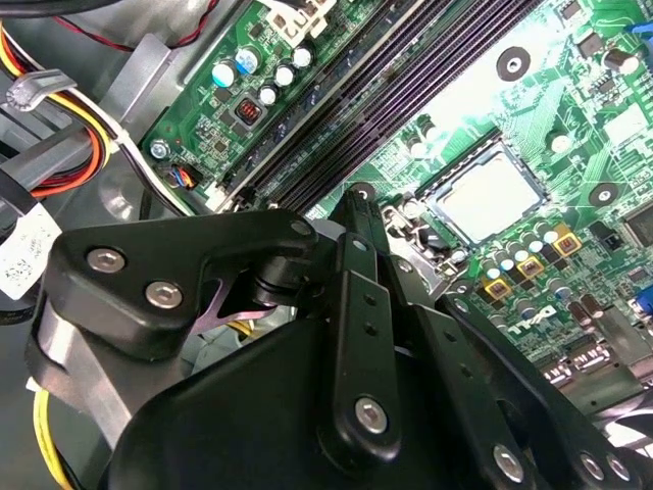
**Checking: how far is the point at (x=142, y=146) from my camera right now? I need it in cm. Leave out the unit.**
16.3

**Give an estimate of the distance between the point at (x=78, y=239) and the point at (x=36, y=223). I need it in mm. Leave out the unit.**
49

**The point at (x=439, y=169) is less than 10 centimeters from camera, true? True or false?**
False.

